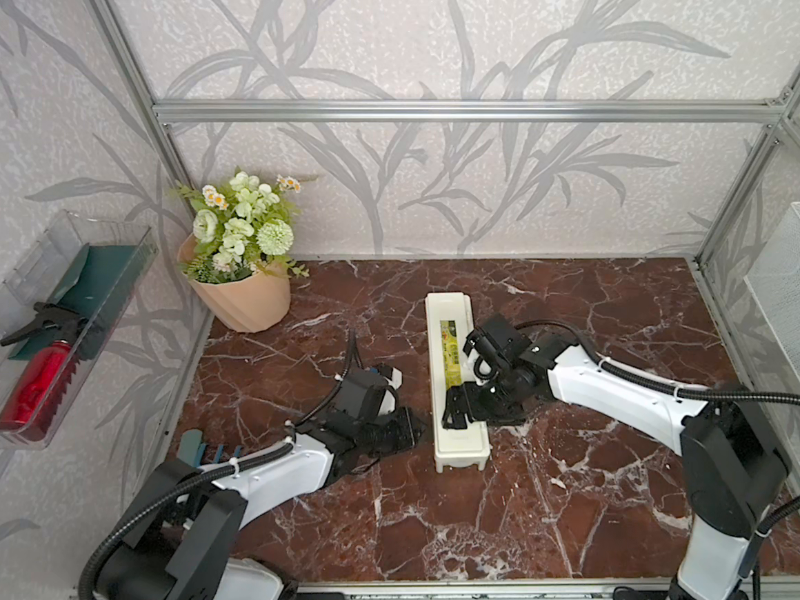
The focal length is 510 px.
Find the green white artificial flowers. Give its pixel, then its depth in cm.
(241, 230), 88.0 cm
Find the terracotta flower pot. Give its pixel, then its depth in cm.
(260, 301), 97.0 cm
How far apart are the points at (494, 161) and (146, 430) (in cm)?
87.4
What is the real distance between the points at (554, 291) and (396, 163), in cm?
45.8
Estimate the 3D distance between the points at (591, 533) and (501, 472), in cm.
17.3
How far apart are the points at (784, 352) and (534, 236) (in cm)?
57.9
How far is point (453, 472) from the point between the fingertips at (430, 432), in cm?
8.6
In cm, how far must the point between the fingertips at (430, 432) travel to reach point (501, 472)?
14.7
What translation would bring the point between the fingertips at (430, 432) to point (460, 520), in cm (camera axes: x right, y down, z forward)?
5.2, 13.6, -4.0
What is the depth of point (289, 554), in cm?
81.4
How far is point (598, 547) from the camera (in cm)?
82.5
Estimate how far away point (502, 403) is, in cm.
75.3
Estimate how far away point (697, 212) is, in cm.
118.0
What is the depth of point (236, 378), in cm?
102.4
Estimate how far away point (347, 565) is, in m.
0.803
